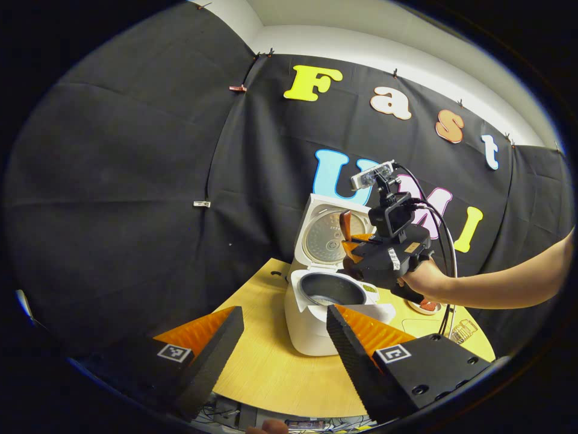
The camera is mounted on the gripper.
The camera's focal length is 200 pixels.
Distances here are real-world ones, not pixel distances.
How far is it from pixel (127, 164) over to pixel (317, 87)? Roughly is fine.
0.96 m
How far is pixel (153, 276) from where the picture was taken? Roughly is fine.
0.66 m
distance from camera to pixel (324, 341)? Roughly is fine.
0.33 m
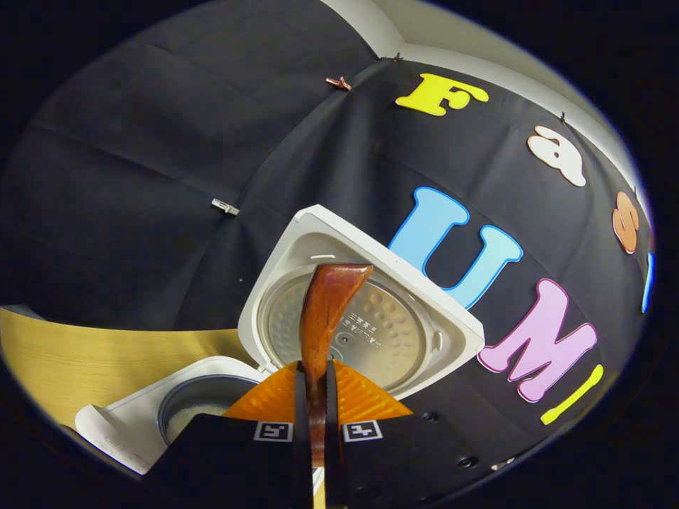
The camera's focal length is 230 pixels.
How far is it from pixel (299, 173) over to pixel (403, 366)? Roughly is fine.
0.63 m
How far is pixel (367, 303) from where the picture was taken? Roughly is fine.
0.21 m
distance from camera to pixel (285, 126)? Roughly is fine.
0.65 m
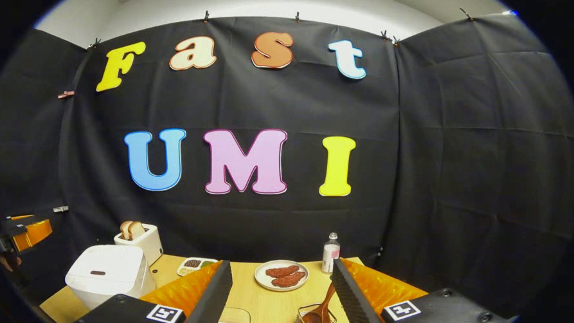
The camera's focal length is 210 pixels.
How far is it from pixel (264, 174) over to pixel (307, 143)? Roughly is fine.
0.24 m
How far is pixel (343, 316) from where the picture was taken? Roughly is fine.
0.40 m
distance from camera to pixel (303, 255)? Roughly is fine.
0.89 m
